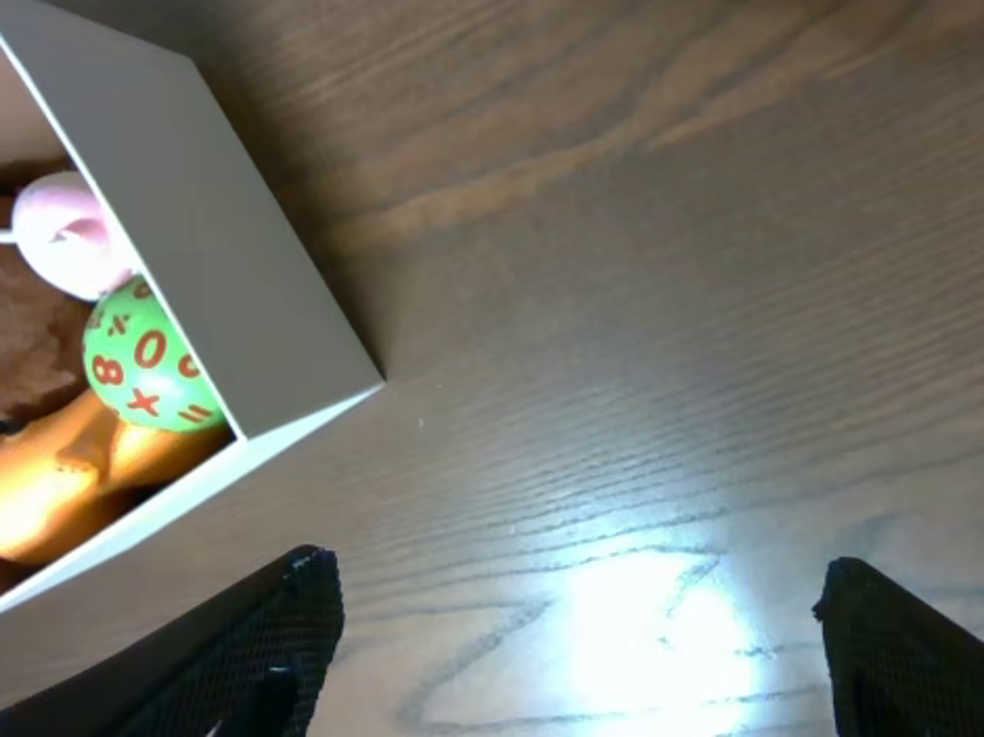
With the green ball as the fixed target, is the pink toy located at (72, 243) moved down or up in the image?

Down.

On which side of the gripper does the green ball appear in the picture, right or left?

Left.

Should the gripper move to the right or to the left in order to pull away from the pink toy located at (72, 243)?

Right.

Starting at the yellow toy located at (34, 484) in the picture, would you move down or up to reach the pink toy located at (72, 243)?

Up.

Judging by the picture, is the yellow toy located at (34, 484) right of the gripper or left of it?

Left.

